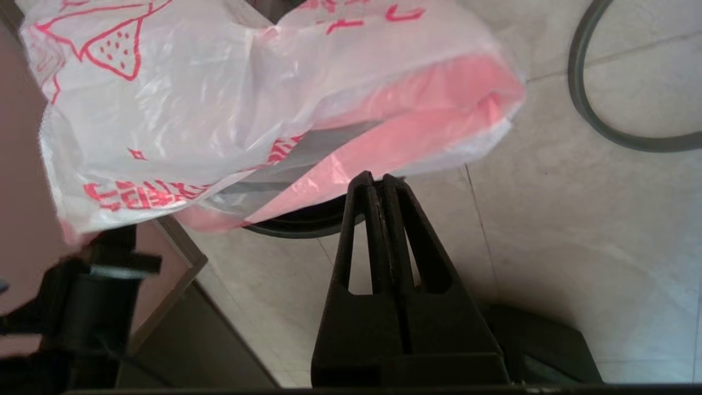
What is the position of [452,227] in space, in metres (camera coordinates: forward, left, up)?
(0.614, -0.173, -0.050)

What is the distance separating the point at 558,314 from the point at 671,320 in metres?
0.176

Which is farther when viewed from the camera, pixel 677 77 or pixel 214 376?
pixel 214 376

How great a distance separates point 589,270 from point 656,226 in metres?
0.119

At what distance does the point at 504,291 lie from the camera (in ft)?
2.177

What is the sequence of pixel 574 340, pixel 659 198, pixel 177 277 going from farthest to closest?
pixel 177 277 > pixel 574 340 > pixel 659 198

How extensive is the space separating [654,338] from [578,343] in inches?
7.00

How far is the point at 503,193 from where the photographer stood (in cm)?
55.6

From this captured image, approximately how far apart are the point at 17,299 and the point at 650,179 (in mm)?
929

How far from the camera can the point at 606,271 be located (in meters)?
0.590

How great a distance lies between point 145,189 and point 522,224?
1.791 feet

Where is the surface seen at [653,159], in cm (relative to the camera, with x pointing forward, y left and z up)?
(47.8, -41.0, 5.3)

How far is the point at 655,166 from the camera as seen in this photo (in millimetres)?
482

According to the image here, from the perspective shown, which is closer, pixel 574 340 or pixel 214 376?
pixel 574 340

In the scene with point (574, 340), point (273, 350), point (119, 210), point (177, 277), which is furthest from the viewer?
point (273, 350)

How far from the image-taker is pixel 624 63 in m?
0.426

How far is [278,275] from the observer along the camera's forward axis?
79.3 cm

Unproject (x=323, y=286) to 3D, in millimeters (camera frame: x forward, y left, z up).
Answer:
(782, 63, -194)

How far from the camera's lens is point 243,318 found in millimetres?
915

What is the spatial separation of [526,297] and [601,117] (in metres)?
0.351

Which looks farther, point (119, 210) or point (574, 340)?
point (574, 340)

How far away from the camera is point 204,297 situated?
887 mm

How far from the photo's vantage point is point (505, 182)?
1.791ft
